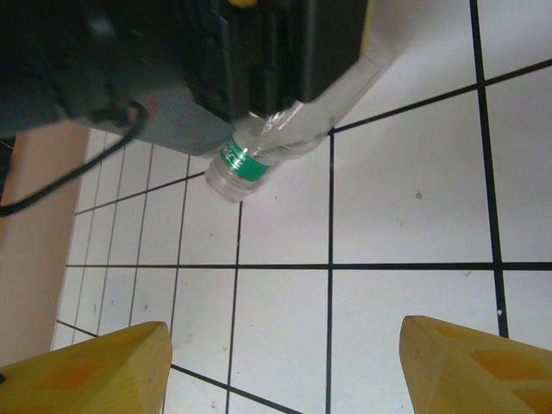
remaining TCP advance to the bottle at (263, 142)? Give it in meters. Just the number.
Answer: 0.17
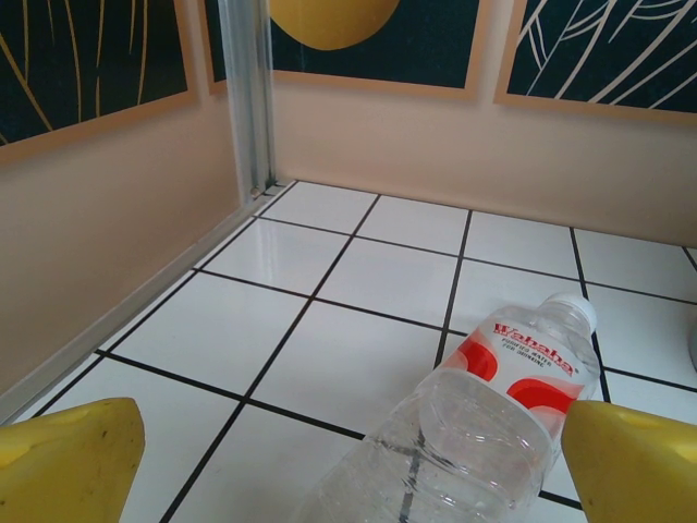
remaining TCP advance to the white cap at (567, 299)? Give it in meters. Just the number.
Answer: 0.15
